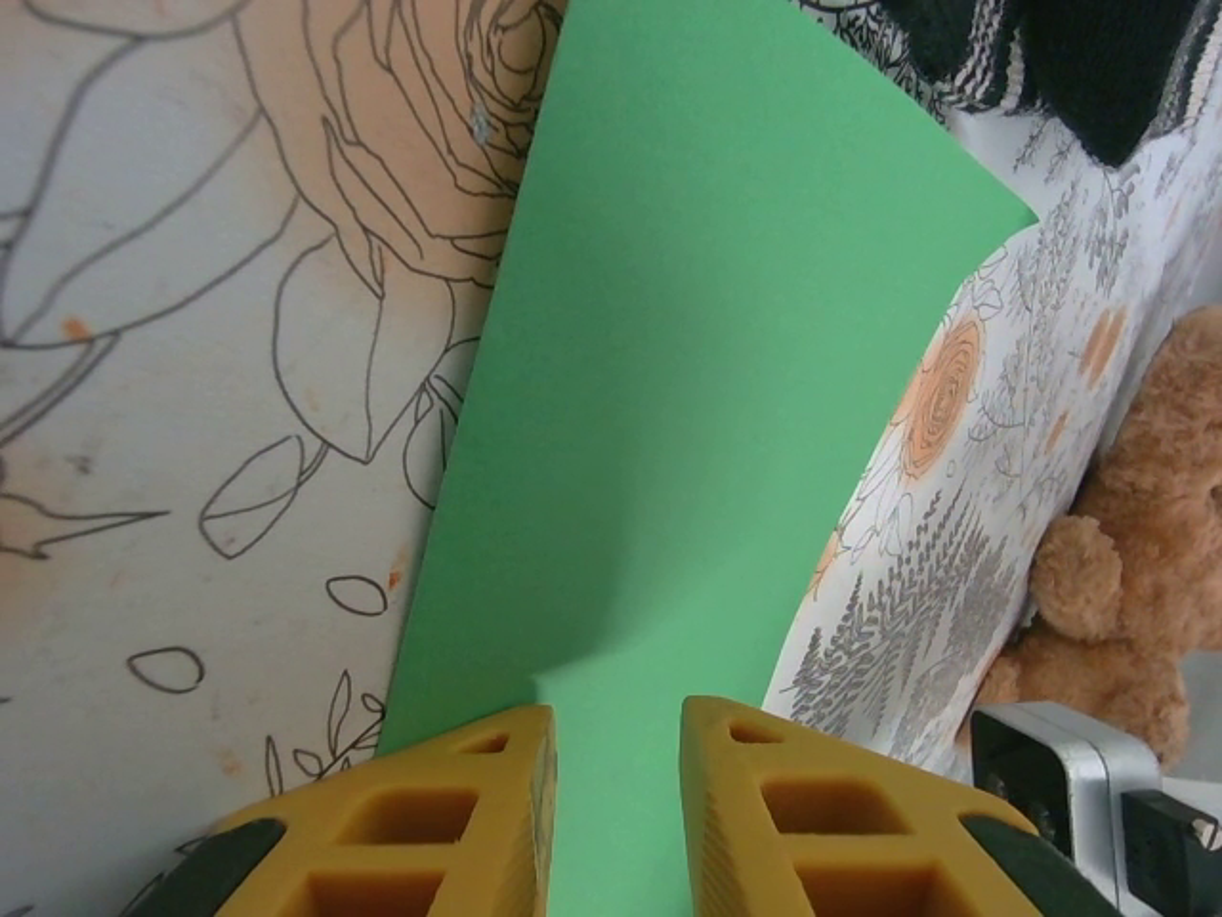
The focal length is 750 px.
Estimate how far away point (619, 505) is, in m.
0.09
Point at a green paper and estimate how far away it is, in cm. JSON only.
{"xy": [749, 234], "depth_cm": 8.7}
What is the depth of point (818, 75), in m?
0.08
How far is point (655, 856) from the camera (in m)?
0.14
